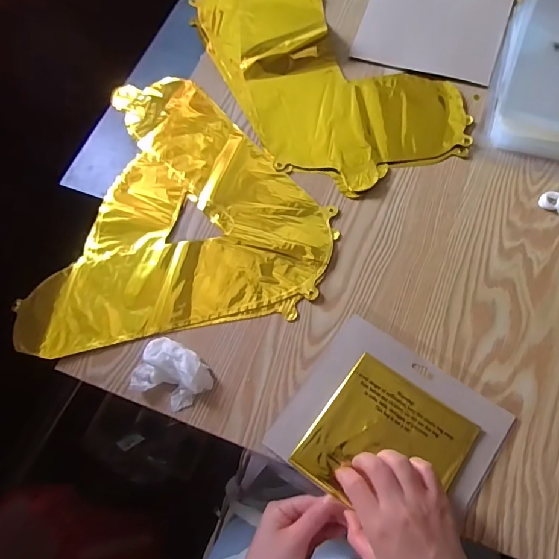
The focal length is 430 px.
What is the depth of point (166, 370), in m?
0.430
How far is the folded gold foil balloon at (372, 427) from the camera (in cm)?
42.4
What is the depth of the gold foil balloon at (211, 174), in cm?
53.3
